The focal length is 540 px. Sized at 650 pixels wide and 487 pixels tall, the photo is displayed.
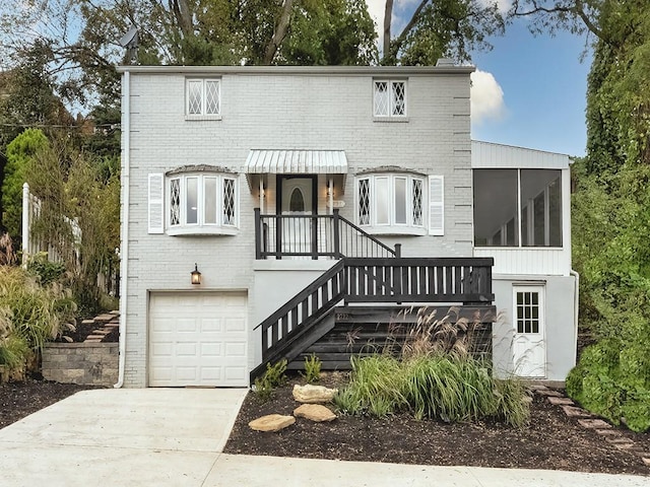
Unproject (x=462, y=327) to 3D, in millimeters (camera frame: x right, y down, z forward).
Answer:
(2164, 1318, 8445)

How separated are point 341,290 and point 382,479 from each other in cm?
403

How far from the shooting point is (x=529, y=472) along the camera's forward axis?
5430 mm

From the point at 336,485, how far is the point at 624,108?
8.41m

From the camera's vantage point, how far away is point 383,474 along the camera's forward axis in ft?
17.2

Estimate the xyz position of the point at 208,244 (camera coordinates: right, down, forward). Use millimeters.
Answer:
(-2321, 10, 10719)

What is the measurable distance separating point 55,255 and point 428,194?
831 cm

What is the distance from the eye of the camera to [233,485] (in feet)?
15.9

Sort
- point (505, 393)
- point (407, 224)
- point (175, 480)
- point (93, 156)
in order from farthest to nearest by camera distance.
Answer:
point (93, 156), point (407, 224), point (505, 393), point (175, 480)

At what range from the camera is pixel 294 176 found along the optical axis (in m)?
11.1

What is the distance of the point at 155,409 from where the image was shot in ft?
25.4

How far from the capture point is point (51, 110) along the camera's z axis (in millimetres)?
19844

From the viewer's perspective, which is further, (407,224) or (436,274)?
(407,224)

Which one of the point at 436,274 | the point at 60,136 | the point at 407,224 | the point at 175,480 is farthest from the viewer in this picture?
the point at 60,136

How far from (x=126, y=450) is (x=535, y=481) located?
4196 mm

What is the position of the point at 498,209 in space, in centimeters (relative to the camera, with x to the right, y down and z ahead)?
(376, -74, 1165)

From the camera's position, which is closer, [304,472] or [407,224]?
[304,472]

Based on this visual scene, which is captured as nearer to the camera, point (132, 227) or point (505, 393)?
point (505, 393)

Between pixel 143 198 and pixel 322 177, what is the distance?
11.9 feet

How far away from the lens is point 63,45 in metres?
19.1

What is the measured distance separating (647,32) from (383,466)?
8.82 m

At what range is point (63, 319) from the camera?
10531 mm

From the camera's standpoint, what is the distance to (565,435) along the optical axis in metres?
6.95
